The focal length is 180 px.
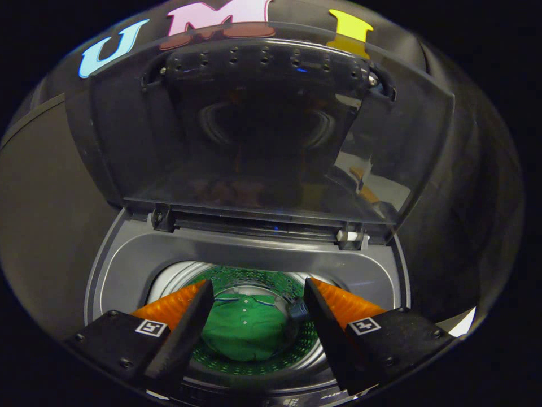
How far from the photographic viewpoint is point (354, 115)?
137 millimetres

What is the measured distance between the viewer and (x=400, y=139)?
0.473 ft

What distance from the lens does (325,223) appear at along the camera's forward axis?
235 mm

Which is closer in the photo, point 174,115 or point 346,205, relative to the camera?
point 174,115

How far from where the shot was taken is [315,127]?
15.1 cm

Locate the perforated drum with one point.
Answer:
[262,277]

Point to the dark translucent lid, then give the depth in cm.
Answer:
(267,124), 15.2 cm

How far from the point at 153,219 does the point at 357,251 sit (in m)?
0.28

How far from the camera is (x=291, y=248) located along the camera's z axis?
0.22 m

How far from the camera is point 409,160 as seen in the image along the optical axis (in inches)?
6.26

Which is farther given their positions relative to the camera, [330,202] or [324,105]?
[330,202]

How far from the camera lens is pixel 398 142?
147 mm

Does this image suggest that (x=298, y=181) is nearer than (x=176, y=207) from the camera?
Yes

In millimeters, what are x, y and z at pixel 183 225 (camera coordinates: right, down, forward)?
(-121, 36, 232)

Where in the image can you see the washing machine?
[256,254]

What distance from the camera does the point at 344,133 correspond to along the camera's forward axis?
5.98 inches

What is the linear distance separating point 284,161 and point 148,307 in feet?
0.61

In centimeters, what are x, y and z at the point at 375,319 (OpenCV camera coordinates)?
(5.6, 6.9, 6.3)

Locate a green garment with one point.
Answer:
[247, 333]

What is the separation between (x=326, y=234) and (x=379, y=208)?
0.09 meters

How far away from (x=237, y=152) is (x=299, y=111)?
7.6cm
